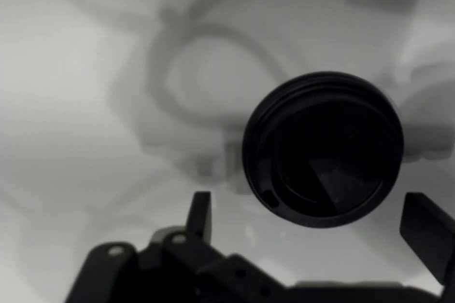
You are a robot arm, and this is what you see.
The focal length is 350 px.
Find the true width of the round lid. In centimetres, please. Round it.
7
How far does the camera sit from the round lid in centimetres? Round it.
15
